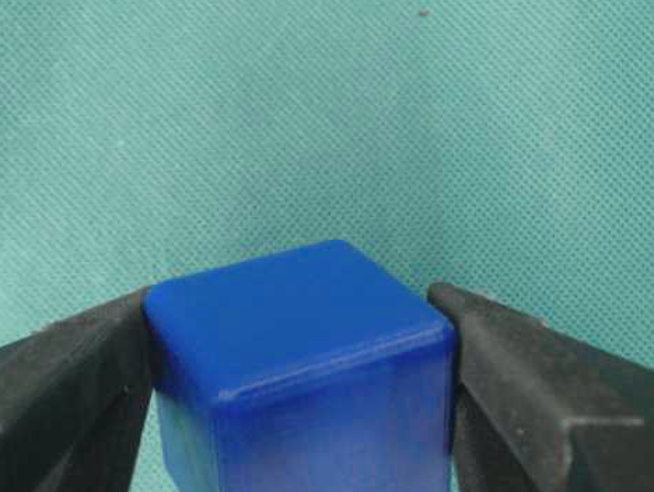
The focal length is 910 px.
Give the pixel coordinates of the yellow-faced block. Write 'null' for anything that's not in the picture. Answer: null
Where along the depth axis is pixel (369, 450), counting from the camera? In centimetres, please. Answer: Around 12.9 centimeters.
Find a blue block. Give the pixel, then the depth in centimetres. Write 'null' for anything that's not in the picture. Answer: (301, 410), 12.1 centimeters
